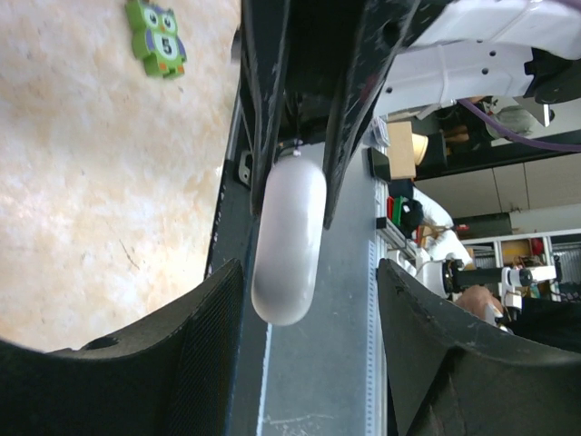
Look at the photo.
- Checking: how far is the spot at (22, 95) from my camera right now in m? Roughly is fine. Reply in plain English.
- Its depth is about 0.30 m.
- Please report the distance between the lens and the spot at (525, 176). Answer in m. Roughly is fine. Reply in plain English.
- Approximately 3.95 m.
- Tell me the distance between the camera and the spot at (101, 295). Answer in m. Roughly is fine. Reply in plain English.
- Somewhere near 0.33 m.
